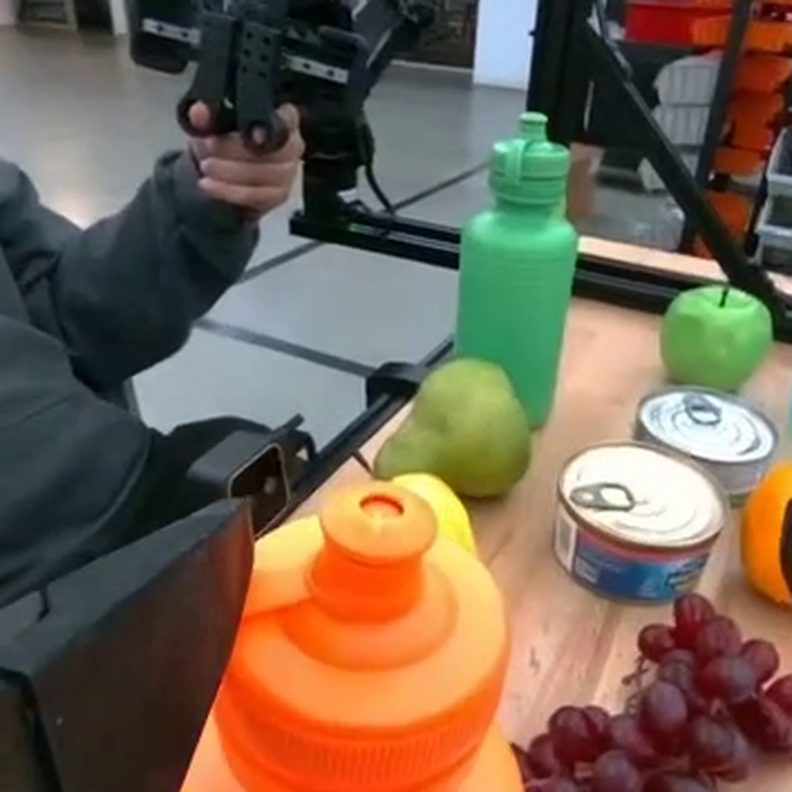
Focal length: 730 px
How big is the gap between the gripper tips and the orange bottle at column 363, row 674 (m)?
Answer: 0.033 metres
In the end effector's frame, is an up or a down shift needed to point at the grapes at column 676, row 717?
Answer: Down
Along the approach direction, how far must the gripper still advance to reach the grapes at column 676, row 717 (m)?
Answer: 0.106 metres
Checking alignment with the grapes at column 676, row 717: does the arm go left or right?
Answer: Right
